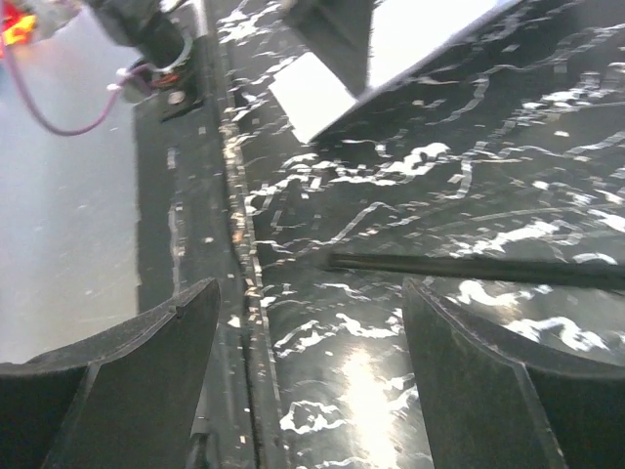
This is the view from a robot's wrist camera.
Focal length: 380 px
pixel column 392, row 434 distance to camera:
0.28 m
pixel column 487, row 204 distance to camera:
0.31 m
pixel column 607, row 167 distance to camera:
0.29 m
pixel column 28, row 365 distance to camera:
0.07 m
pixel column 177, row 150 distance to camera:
0.47 m
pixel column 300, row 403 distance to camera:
0.32 m
